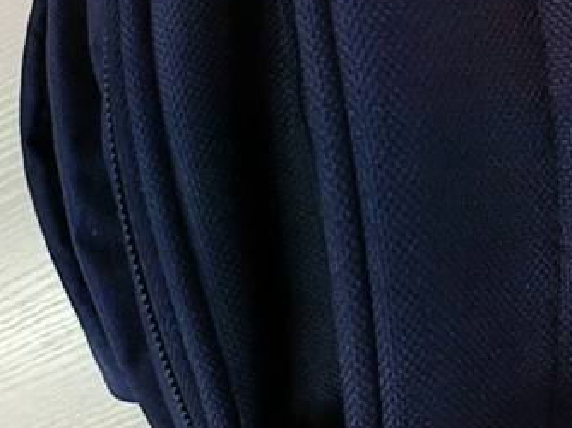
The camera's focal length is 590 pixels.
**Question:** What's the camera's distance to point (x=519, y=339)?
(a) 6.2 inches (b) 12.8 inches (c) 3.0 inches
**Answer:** (c) 3.0 inches

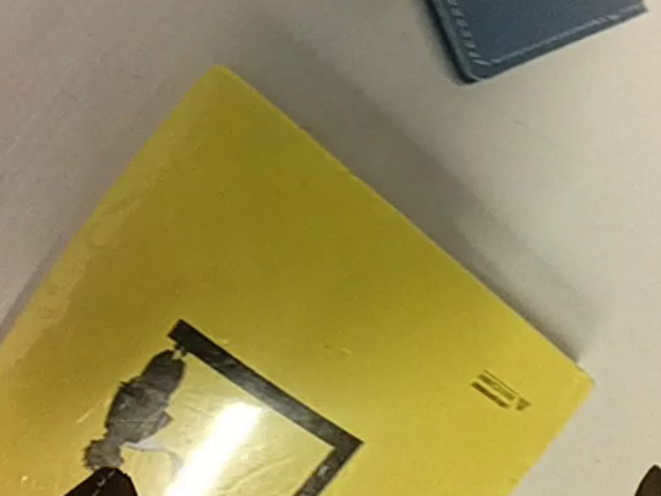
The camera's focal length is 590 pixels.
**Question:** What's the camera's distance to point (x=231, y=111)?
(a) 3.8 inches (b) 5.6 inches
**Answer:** (b) 5.6 inches

